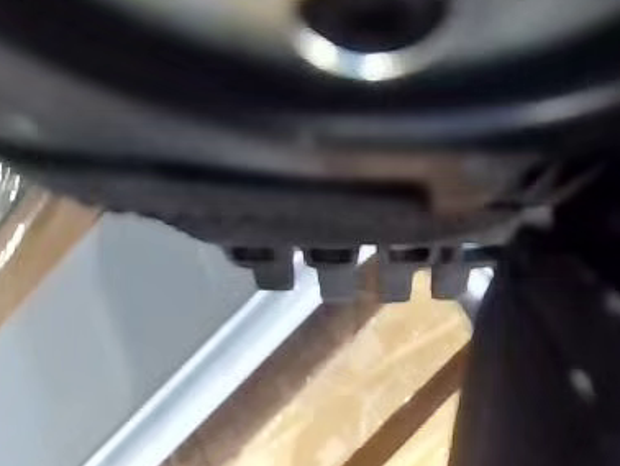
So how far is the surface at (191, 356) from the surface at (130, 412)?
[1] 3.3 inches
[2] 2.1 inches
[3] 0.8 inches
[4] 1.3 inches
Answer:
2
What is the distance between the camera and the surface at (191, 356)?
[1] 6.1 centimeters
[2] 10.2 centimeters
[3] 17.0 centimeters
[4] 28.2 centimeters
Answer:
4
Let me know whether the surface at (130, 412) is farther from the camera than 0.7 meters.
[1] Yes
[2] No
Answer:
2
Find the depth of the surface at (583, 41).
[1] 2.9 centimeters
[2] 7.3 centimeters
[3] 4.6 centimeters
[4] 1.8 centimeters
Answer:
3
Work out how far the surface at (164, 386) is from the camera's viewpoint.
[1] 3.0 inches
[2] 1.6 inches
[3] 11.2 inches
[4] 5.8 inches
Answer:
3
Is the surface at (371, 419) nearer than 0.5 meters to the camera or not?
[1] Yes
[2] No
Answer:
1
